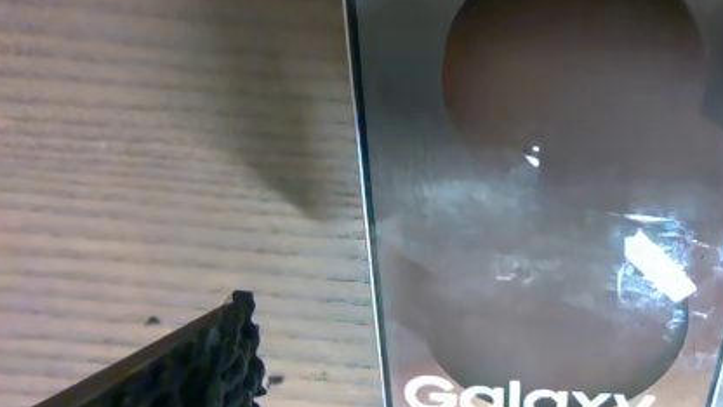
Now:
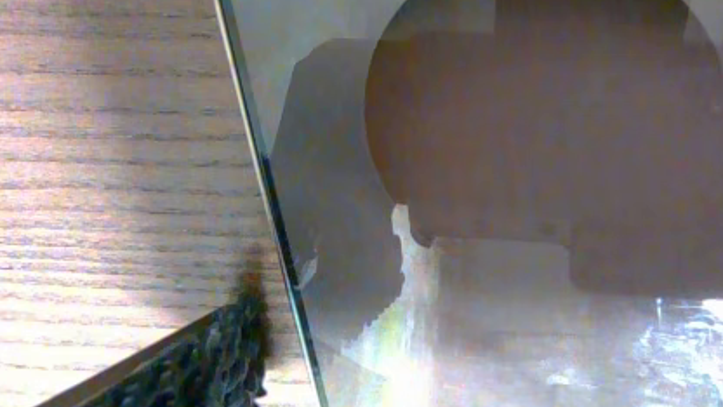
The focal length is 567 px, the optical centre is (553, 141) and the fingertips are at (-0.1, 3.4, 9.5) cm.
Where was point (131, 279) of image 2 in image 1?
[220, 141]
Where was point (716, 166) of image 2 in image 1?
[692, 114]
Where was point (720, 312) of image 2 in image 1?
[689, 224]
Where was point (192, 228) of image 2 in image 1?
[279, 105]
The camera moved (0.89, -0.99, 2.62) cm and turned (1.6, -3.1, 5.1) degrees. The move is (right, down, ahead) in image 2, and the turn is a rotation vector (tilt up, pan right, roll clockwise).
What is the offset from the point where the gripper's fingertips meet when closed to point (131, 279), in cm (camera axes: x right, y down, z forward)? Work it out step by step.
Same point in image 1: (220, 141)
Lens distortion: small
Without the rotation = (220, 141) rotated by (-1.6, 3.1, -5.1) degrees = (262, 184)
Disparity in x = 262 - 131 = 131 px
Pixels from centre = 262 - 553 = -291 px
Depth = (focal length × move right - pixels from centre × move ahead) / disparity = (567 × 0.89 - (-291) × 2.62) / 131 = (504.63 - (-762.42)) / 131 = 1267.05 / 131 = 9.7 cm
Right of the camera = (x - centre x) × depth / focal length = (131 - 553) × 9.7 / 567 = -7.2 cm
Down from the camera = (y - centre y) × depth / focal length = (279 - 141) × 9.7 / 567 = 2.4 cm
Offset = (right, down, depth) - fingertips = (-7.2, 2.4, 9.7) - (-0.1, 3.4, 9.5) = (-7.1, -1.0, 0.2) cm
Between the fingers? no
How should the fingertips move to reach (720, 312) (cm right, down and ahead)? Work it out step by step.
Same point in image 1: (689, 224)
Lens distortion: small
Without the rotation = (689, 224) rotated by (-1.6, 3.1, -5.1) degrees = (730, 228)
Disparity in y = 228 - 312 = -84 px
Pixels from centre = 228 - 141 = 87 px
Depth = (focal length × move down - pixels from centre × move ahead) / disparity = (567 × (-0.99) - 87 × 2.62) / (-84) = (-561.33 - 227.94) / (-84) = -789.27 / (-84) = 9.4 cm
Right of the camera = (x - centre x) × depth / focal length = (720 - 553) × 9.4 / 567 = 2.8 cm
Down from the camera = (y - centre y) × depth / focal length = (312 - 141) × 9.4 / 567 = 2.8 cm
Offset = (right, down, depth) - fingertips = (2.8, 2.8, 9.4) - (-0.1, 3.4, 9.5) = (2.9, -0.6, -0.1) cm
Between the fingers? maybe
